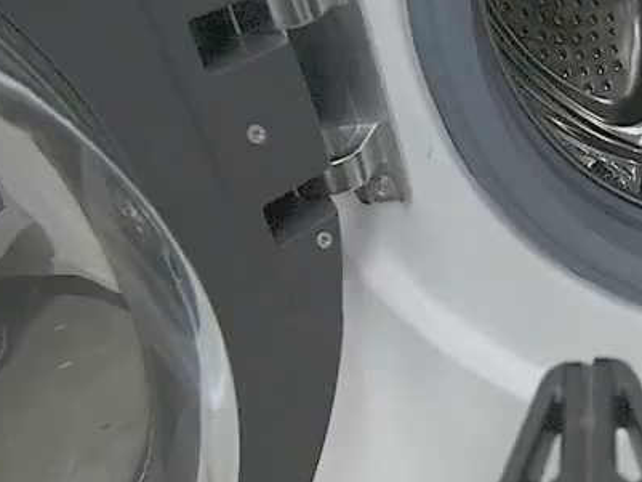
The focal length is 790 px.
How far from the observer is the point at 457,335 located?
440 millimetres

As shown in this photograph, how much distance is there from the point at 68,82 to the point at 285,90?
82 millimetres

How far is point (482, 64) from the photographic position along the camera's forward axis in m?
0.362

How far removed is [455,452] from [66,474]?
0.740 ft

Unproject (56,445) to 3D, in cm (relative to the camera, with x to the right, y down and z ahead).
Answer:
(-9.6, 7.8, 33.1)

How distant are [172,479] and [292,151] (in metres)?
0.136

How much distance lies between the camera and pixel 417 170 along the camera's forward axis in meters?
0.403

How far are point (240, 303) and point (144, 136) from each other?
2.99 inches

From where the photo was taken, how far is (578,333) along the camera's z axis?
0.420m

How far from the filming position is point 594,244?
0.389 metres

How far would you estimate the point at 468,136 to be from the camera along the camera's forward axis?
380 millimetres

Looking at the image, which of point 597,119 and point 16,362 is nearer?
point 16,362

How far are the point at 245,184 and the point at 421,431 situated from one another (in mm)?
213

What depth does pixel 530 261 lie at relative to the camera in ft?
1.339

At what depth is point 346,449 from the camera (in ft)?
1.658

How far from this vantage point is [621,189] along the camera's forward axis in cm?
45.5

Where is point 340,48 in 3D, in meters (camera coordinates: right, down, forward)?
(0.010, -0.085, 0.375)

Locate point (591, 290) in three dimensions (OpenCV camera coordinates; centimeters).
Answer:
(14.0, 2.5, 40.4)

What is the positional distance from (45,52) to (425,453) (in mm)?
312
